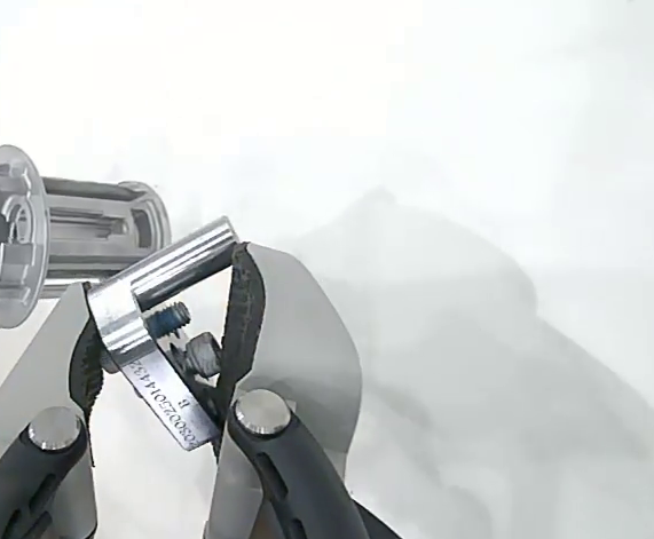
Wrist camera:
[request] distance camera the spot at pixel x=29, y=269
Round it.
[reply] The spot at pixel x=29, y=269 sits 14 cm from the camera.
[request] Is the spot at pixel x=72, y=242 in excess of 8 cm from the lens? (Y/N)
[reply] Y
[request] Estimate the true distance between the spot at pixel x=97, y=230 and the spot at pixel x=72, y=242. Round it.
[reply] The estimated distance from the spot at pixel x=72, y=242 to the spot at pixel x=97, y=230 is 1 cm.
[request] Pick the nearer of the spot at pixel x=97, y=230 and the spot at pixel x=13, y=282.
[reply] Comparing how far the spot at pixel x=97, y=230 and the spot at pixel x=13, y=282 are from the camera, the nearer is the spot at pixel x=13, y=282.
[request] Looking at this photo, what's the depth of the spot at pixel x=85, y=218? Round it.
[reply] The image puts the spot at pixel x=85, y=218 at a depth of 16 cm.
